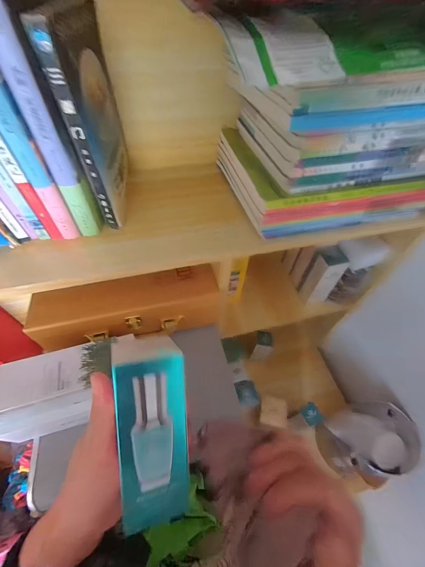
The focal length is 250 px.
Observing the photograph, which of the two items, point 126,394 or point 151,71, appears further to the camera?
point 151,71

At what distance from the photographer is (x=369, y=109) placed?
0.246 meters

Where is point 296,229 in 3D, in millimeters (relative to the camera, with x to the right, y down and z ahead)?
(114, -73, 340)

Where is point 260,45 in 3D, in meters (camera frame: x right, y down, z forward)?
(0.026, -0.132, 0.138)

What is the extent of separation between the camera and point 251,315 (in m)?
0.580

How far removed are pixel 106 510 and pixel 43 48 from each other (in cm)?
35.8

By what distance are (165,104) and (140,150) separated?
0.076 metres

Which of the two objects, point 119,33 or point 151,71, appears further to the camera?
point 151,71

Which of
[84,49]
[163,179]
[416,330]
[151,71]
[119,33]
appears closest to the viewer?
[84,49]

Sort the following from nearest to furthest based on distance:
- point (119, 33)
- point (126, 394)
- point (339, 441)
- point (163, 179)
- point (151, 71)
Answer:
point (126, 394), point (119, 33), point (151, 71), point (163, 179), point (339, 441)

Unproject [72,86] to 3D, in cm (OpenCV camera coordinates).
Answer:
(-12.5, -17.6, 22.3)

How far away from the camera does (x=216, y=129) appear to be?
410mm

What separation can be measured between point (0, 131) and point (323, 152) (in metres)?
0.315

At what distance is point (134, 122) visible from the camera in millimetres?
375

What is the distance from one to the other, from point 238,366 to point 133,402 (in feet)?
1.589

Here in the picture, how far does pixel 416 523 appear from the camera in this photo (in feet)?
1.901

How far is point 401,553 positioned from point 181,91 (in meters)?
1.133

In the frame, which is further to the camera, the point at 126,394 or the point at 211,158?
the point at 211,158

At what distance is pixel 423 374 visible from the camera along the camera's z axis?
49.1 cm

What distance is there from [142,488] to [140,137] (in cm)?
43.0

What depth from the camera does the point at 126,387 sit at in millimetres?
162

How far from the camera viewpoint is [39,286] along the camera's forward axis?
0.292 meters

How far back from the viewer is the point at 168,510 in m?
0.179
